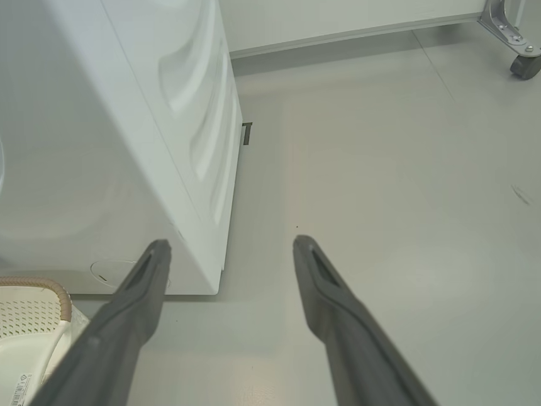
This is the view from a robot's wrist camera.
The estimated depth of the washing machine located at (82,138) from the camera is 8.7 inches.
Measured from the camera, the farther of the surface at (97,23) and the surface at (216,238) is the surface at (216,238).
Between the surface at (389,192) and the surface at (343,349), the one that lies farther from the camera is the surface at (389,192).
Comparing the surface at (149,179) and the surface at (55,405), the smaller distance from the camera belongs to the surface at (55,405).
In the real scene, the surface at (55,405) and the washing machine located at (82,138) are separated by 8.6 inches, point to point.
